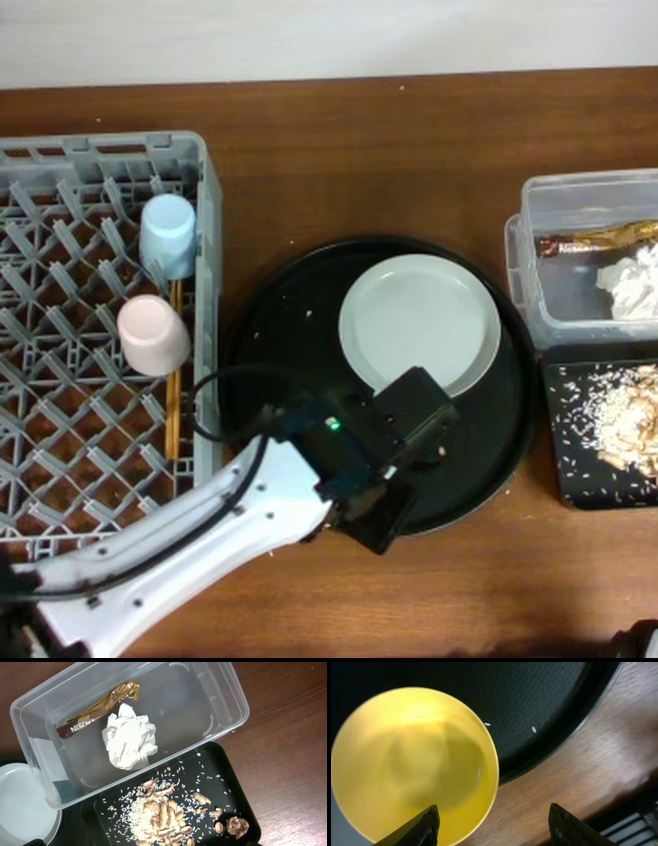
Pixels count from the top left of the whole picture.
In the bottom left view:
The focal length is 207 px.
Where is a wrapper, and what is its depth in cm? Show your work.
Pixel: (95, 707)
Endpoints: (57, 730), (139, 685)
Apparent size = √((139 − 57)² + (730 − 685)²) = 94 px
Real size ≈ 17.2 cm
Depth = focal length × real size / apparent size = 207 × 17.2 / 94 = 37.9 cm
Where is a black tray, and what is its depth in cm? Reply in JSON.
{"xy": [228, 790], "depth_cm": 37.0}
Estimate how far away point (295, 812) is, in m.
0.354
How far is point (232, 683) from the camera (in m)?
0.326
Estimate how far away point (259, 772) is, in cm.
36.2
